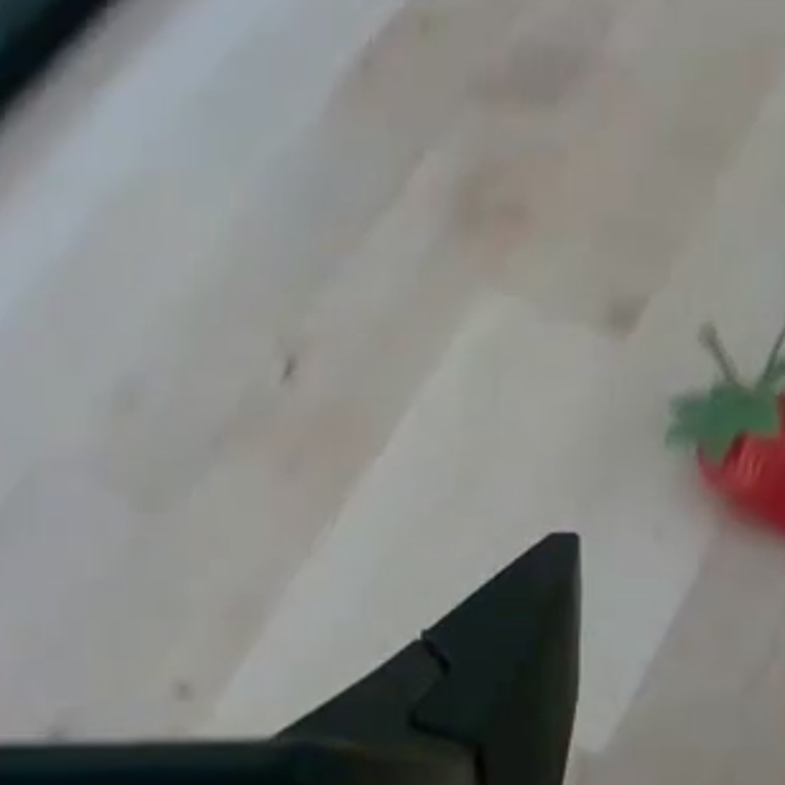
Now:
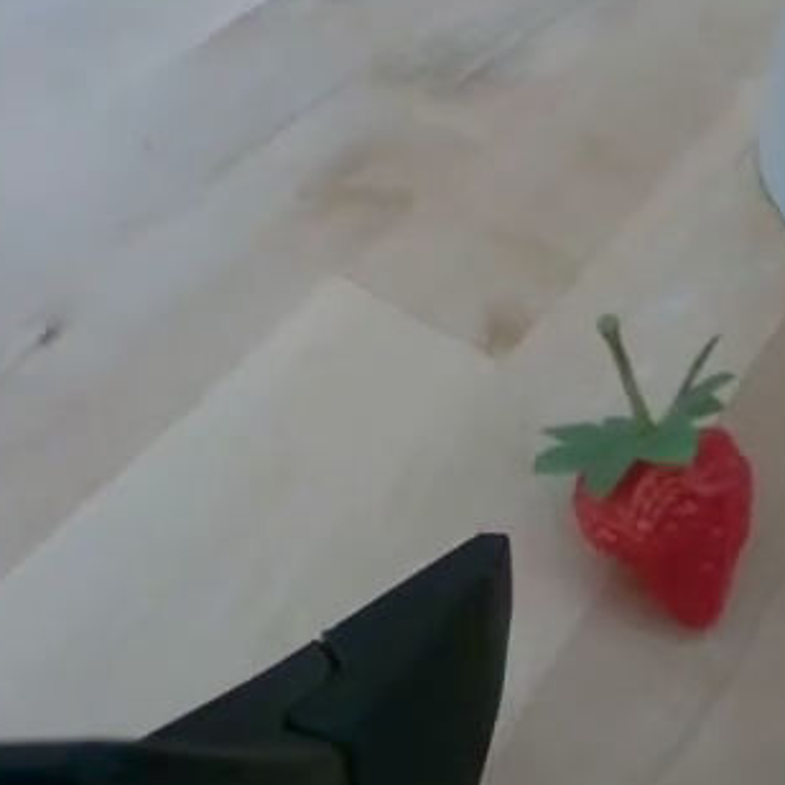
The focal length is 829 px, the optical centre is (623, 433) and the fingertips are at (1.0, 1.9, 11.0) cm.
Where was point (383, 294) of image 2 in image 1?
[524, 297]
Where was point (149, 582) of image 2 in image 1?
[407, 546]
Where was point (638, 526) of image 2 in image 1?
[745, 478]
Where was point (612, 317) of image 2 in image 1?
[710, 323]
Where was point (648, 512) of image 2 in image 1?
[751, 468]
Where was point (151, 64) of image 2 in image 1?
[305, 115]
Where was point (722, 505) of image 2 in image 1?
out of view
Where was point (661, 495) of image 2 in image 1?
[759, 456]
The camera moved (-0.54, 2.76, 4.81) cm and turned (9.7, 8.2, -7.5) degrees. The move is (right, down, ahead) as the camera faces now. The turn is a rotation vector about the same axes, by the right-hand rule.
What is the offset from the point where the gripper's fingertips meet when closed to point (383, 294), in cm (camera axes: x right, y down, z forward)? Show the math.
Match in image 1: (524, 297)
Lens distortion: small
With the camera's turn undone = (524, 297) rotated by (-9.7, -8.2, 7.5) degrees = (413, 417)
Disparity in y = 417 − 294 = 123 px
Pixels from centre = 417 − 433 = -16 px
Depth = (focal length × move down − pixels from centre × move ahead) / disparity = (829 × 2.76 − (-16) × 4.81) / 123 = (2288.04 − (-76.96)) / 123 = 2365 / 123 = 19.2 cm
Right of the camera = (x − centre x) × depth / focal length = (383 − 623) × 19.2 / 829 = -5.6 cm
Down from the camera = (y − centre y) × depth / focal length = (294 − 433) × 19.2 / 829 = -3.2 cm
From the fingertips = (right, down, depth) − fingertips = (-5.6, -3.2, 19.2) − (1.0, 1.9, 11.0) = (-6.6, -5.1, 8.2) cm
Between the fingers? no
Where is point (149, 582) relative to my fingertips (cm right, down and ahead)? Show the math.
Match in image 1: (407, 546)
Lens distortion: small
With the camera's turn undone = (407, 546) rotated by (-9.7, -8.2, 7.5) degrees = (240, 663)
Disparity in x = 240 − 149 = 91 px
Pixels from centre = 240 − 623 = -383 px
Depth = (focal length × move right − pixels from centre × move ahead) / disparity = (829 × (-0.54) − (-383) × 4.81) / 91 = (-447.66 − (-1842.23)) / 91 = 1394.57 / 91 = 15.3 cm
Right of the camera ≈ -8.9 cm
Down from the camera ≈ 2.8 cm
From the fingertips = (right, down, depth) − fingertips = (-8.9, 2.8, 15.3) − (1.0, 1.9, 11.0) = (-9.9, 0.9, 4.3) cm
Between the fingers? no
